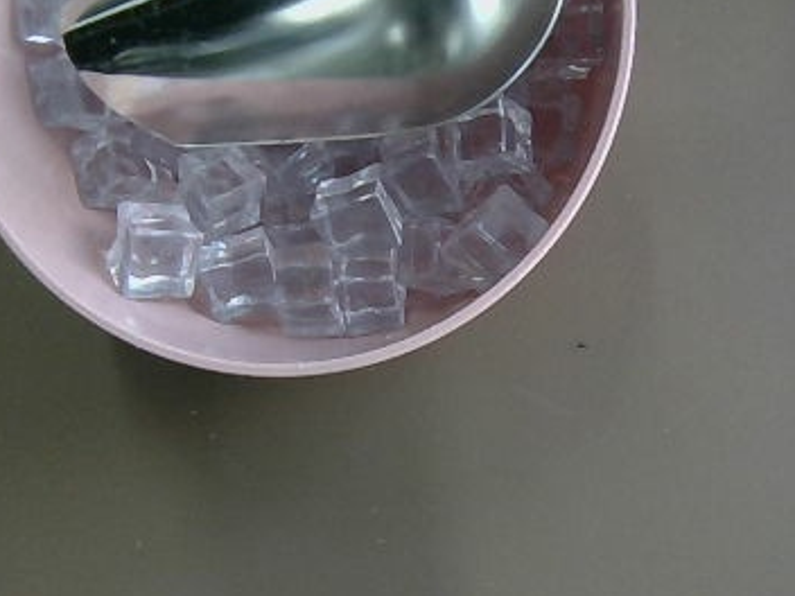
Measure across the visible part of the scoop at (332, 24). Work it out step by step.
Physical size ≈ 14.5 cm
Endpoints: (64, 24), (552, 24)
Size in pixels = 552 − 64 = 488 px
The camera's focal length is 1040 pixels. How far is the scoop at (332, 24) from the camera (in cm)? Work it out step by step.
Distance from the camera = focal length × physical size ÷ size in pixels = 1040 × 14.5 ÷ 488 = 30.9 cm
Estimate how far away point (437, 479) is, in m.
0.389
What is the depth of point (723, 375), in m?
0.384
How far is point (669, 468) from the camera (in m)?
0.385
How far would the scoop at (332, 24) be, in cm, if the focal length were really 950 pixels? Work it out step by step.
Distance from the camera = focal length × physical size ÷ size in pixels = 950 × 14.5 ÷ 488 = 28.2 cm
